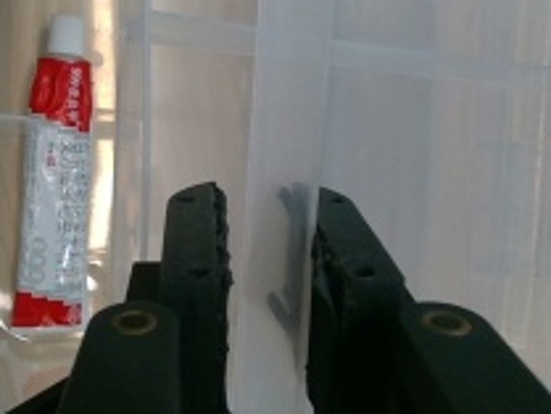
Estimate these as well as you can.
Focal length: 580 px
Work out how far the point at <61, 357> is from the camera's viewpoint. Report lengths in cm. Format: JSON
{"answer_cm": 25.4}
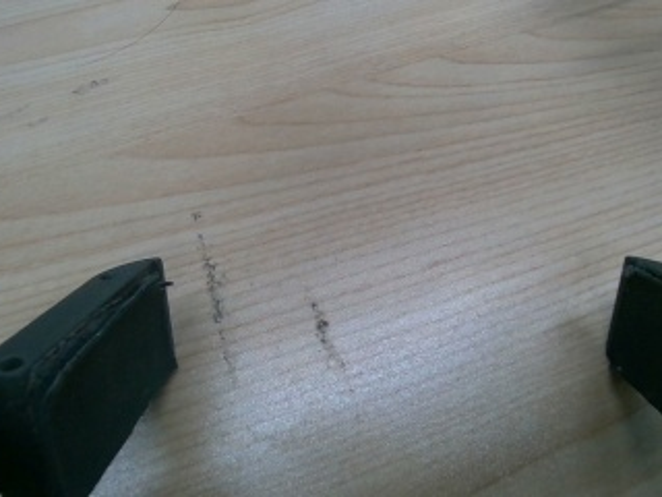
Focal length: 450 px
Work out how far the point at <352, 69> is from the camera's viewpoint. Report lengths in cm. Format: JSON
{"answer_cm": 13.2}
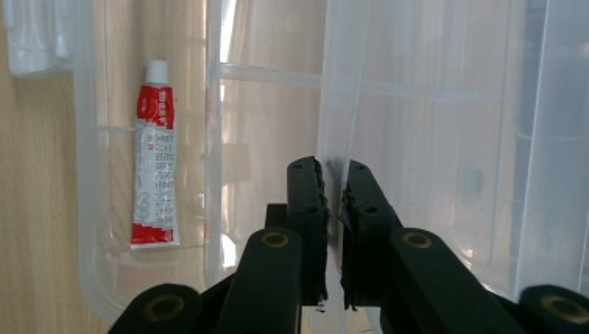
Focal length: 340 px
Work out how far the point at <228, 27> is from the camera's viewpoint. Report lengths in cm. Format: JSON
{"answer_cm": 25.8}
